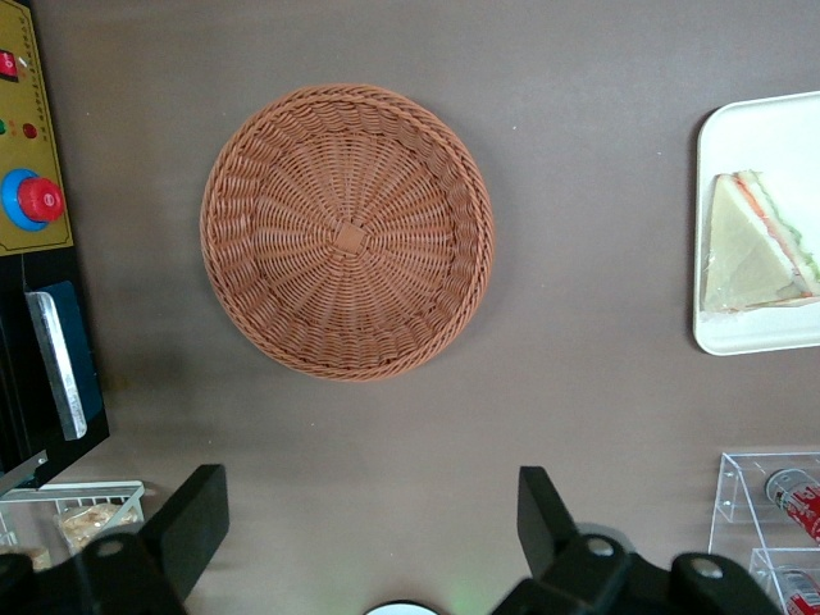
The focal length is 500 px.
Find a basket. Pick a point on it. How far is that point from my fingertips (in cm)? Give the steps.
Where the fingertips would meet: pixel (376, 473), depth ≈ 16.3 cm
Basket: pixel (346, 224), depth ≈ 52.5 cm
Forward = object depth − fingertip depth = 52.5 − 16.3 = 36.2 cm
Right of the fingertips ≈ -5.8 cm
Down from the fingertips ≈ -14.7 cm
Distance = √(forward² + right² + down²) = √(36.2² + (-5.8)² + (-14.7)²) = 39.5 cm
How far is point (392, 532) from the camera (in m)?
0.646
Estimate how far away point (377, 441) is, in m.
0.610
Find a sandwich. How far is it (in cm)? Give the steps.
Pixel: (761, 265)
Opposite edges: (761, 173), (761, 306)
Span in the image = 306 − 173 = 133 px
Real span ≈ 13.9 cm
Distance = focal length × real span ÷ span in the image = 500 × 13.9 ÷ 133 = 52.3 cm
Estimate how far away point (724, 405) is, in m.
0.578
